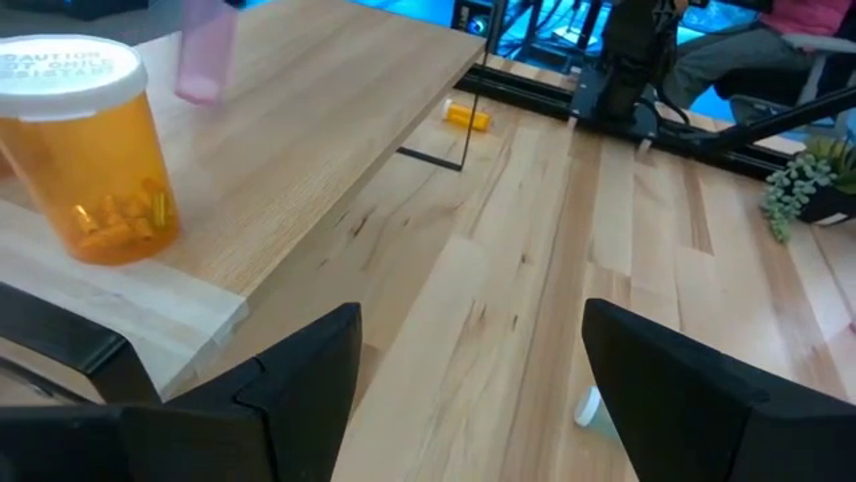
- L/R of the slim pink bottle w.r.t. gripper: Left
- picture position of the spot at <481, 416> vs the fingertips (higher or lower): Lower
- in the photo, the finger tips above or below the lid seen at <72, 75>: Below
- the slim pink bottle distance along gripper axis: 15.6 cm
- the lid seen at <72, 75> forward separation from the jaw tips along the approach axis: 3.6 cm
